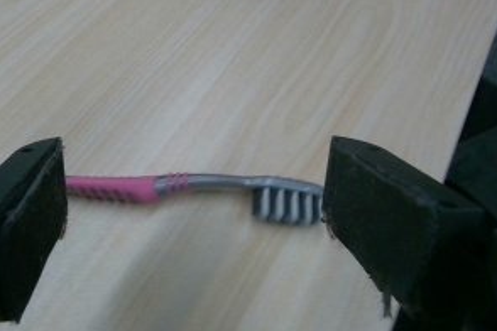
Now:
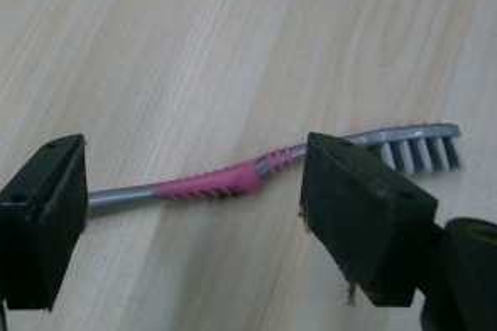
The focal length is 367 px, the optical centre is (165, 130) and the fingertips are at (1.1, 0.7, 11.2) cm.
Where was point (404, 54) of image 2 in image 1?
[305, 127]
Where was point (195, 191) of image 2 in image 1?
[97, 188]
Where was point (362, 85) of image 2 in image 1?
[266, 141]
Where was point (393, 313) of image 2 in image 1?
out of view
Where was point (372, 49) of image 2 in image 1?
[281, 118]
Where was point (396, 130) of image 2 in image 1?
[278, 179]
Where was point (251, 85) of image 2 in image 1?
[177, 118]
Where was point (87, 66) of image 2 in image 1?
[46, 70]
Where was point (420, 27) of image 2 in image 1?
[322, 110]
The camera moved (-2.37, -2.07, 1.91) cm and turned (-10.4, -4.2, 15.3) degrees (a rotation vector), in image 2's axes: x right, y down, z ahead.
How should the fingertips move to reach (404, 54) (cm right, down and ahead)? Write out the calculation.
In image 1: (305, 127)
Lens distortion: small
Without the rotation = (305, 127) rotated by (10.4, 4.2, -15.3) degrees = (326, 16)
Disparity in x = 326 - 404 = -78 px
Pixels from centre = 326 - 165 = 161 px
Depth = (focal length · move right - pixels from centre · move ahead) / disparity = (367 · (-2.37) - 161 · 1.91) / (-78) = (-869.79 - 307.51) / (-78) = -1177.3 / (-78) = 15.1 cm
Right of the camera ≈ 10.0 cm
Down from the camera ≈ -3.2 cm
From the fingertips = (right, down, depth) - fingertips = (10.0, -3.2, 15.1) - (1.1, 0.7, 11.2) = (8.9, -3.9, 3.9) cm
Between the fingers? no
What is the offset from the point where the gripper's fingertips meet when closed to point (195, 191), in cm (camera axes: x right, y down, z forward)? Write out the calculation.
In image 1: (97, 188)
Lens distortion: small
Without the rotation = (97, 188) rotated by (10.4, 4.2, -15.3) degrees = (134, 133)
Disparity in x = 134 - 195 = -61 px
Pixels from centre = 134 - 165 = -31 px
Depth = (focal length · move right - pixels from centre · move ahead) / disparity = (367 · (-2.37) - (-31) · 1.91) / (-61) = (-869.79 - (-59.21)) / (-61) = -810.58 / (-61) = 13.3 cm
Right of the camera = (x - centre x) · depth / focal length = (195 - 165) · 13.3 / 367 = 1.1 cm
Down from the camera = (y - centre y) · depth / focal length = (191 - 130) · 13.3 / 367 = 2.2 cm
From the fingertips = (right, down, depth) - fingertips = (1.1, 2.2, 13.3) - (1.1, 0.7, 11.2) = (0.0, 1.5, 2.1) cm
Between the fingers? no
